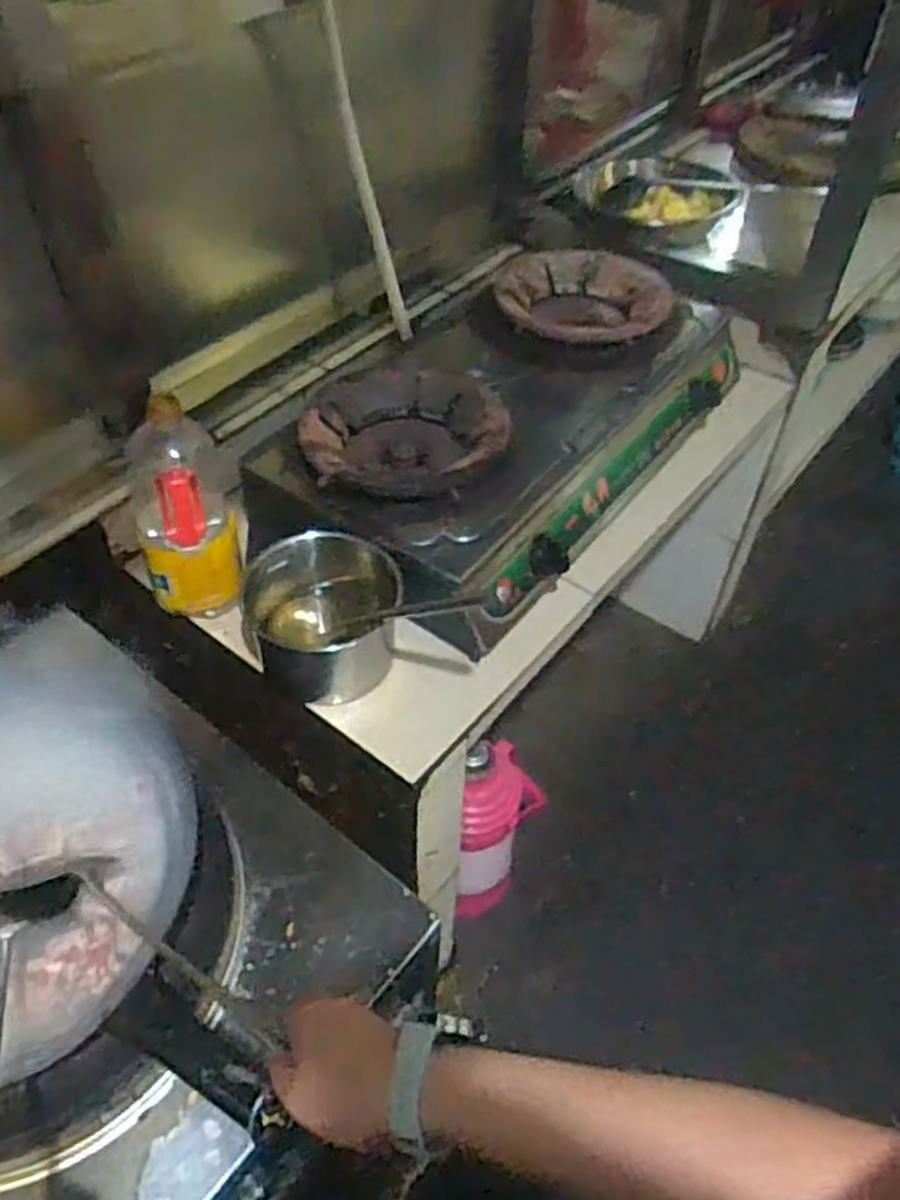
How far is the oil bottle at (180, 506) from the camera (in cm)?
95.7
